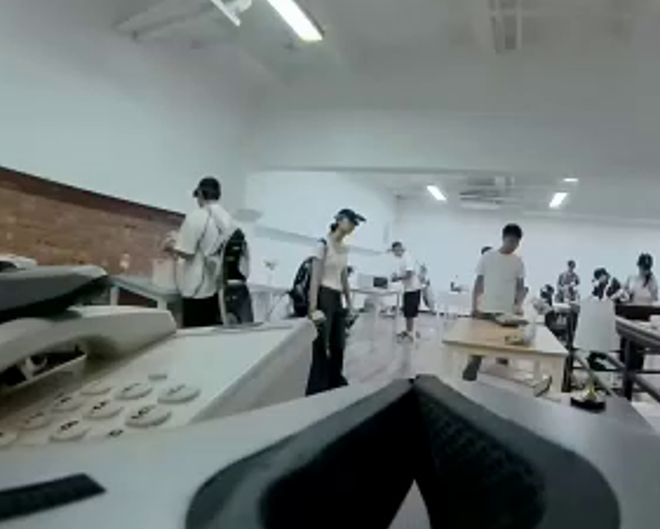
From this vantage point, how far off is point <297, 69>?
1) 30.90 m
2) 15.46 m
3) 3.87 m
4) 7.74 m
3)
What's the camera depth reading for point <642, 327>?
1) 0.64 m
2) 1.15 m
2)
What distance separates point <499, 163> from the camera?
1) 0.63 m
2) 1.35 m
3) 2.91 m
3)
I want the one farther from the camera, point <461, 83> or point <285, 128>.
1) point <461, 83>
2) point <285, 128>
2)
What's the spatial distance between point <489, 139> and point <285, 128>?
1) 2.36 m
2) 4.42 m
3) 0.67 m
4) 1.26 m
1)
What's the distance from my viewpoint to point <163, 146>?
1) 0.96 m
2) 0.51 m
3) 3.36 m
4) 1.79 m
3)
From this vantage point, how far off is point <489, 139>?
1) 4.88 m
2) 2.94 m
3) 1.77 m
2)
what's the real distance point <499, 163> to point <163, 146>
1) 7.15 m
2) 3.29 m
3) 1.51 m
2)
